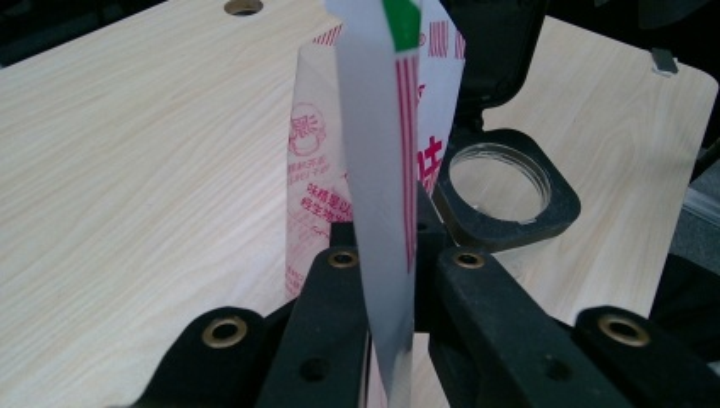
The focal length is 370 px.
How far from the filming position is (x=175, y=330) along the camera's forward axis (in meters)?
0.233

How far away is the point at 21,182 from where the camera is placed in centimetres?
29.4

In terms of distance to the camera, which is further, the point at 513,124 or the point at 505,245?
the point at 513,124

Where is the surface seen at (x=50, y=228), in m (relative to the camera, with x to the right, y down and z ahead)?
(-0.230, 0.018, 0.271)

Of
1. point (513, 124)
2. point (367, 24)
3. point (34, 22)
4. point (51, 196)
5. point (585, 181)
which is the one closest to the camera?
point (367, 24)

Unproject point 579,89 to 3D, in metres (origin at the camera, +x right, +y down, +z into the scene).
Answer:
(0.239, -0.125, 0.398)

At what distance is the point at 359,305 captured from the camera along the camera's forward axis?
65mm

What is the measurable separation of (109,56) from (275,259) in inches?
12.51

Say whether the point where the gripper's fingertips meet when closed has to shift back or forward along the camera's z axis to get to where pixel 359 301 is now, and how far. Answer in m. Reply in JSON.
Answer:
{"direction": "back", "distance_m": 0.046}

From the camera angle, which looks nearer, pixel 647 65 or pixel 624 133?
pixel 624 133

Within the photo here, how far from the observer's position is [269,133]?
0.338m

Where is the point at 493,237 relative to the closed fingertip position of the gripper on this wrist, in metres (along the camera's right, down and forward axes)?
(0.058, 0.015, 0.075)

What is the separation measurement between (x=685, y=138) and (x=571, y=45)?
0.558ft

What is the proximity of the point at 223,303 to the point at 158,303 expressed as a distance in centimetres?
4.2

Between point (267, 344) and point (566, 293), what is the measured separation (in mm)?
258

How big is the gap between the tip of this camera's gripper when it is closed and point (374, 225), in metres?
0.056

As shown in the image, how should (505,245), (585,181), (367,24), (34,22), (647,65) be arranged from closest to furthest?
1. (367,24)
2. (505,245)
3. (585,181)
4. (647,65)
5. (34,22)

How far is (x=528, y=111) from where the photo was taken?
14.68 inches

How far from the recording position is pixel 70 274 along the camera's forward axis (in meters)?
0.251

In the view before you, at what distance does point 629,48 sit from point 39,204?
0.634 metres

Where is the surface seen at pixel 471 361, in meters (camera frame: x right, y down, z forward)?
(0.019, 0.027, 0.063)

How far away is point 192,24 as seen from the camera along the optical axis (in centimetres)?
44.0

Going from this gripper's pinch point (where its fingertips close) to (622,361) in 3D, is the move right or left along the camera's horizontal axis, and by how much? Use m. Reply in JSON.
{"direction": "right", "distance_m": 0.028}

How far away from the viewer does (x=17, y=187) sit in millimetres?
291

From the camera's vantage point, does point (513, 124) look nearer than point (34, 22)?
Yes

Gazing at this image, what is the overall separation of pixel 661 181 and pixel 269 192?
1.126 feet

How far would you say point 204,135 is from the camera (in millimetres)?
333
